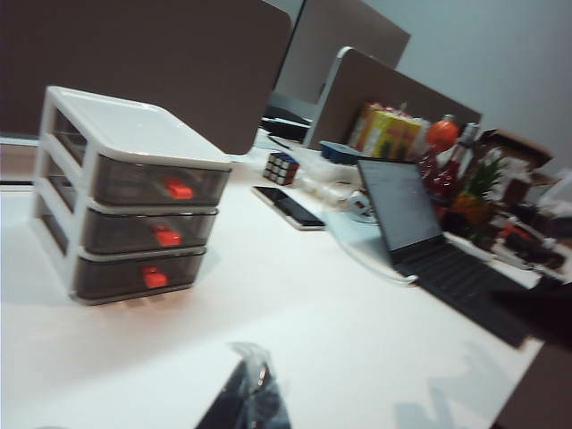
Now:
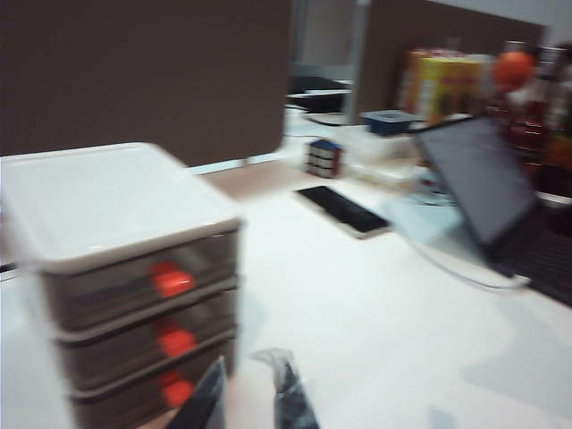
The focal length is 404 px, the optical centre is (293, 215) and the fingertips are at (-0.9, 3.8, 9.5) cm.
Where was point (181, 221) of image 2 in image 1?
[193, 154]
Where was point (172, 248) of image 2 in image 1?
[184, 168]
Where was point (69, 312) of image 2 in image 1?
[103, 189]
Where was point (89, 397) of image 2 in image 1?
[94, 261]
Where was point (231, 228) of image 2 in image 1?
[224, 169]
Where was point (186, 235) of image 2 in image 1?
[194, 163]
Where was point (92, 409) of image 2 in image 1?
[92, 274]
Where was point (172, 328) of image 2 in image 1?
[166, 228]
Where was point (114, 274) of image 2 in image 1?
[143, 173]
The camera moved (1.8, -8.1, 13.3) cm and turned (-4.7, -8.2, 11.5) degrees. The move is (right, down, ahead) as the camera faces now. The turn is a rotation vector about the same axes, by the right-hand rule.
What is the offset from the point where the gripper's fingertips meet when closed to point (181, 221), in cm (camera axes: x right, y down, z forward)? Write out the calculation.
Same point in image 1: (193, 154)
Lens distortion: small
Corrected for the turn = (193, 154) rotated by (4.7, 8.2, -11.5) degrees = (238, 137)
Disparity in y = 137 - 221 = -84 px
Pixels from centre = 137 - 215 = -78 px
Depth = (focal length * move down - pixels from centre * move ahead) / disparity = (404 * (-8.1) - (-78) * 13.3) / (-84) = (-3272.4 - (-1037.4)) / (-84) = -2235 / (-84) = 26.6 cm
Right of the camera = (x - centre x) * depth / focal length = (181 - 293) * 26.6 / 404 = -7.4 cm
Down from the camera = (y - centre y) * depth / focal length = (221 - 215) * 26.6 / 404 = 0.4 cm
Offset = (right, down, depth) - fingertips = (-7.4, 0.4, 26.6) - (-0.9, 3.8, 9.5) = (-6.5, -3.4, 17.1) cm
If I closed now, would that point be between the fingertips? no
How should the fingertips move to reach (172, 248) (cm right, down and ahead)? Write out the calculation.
Same point in image 1: (184, 168)
Lens distortion: small
Corrected for the turn = (184, 168) rotated by (4.7, 8.2, -11.5) degrees = (233, 153)
Disparity in y = 153 - 248 = -95 px
Pixels from centre = 153 - 215 = -62 px
Depth = (focal length * move down - pixels from centre * move ahead) / disparity = (404 * (-8.1) - (-62) * 13.3) / (-95) = (-3272.4 - (-824.6)) / (-95) = -2447.8 / (-95) = 25.8 cm
Right of the camera = (x - centre x) * depth / focal length = (172 - 293) * 25.8 / 404 = -7.7 cm
Down from the camera = (y - centre y) * depth / focal length = (248 - 215) * 25.8 / 404 = 2.1 cm
Offset = (right, down, depth) - fingertips = (-7.7, 2.1, 25.8) - (-0.9, 3.8, 9.5) = (-6.8, -1.7, 16.3) cm
If I closed now, would that point be between the fingertips? no
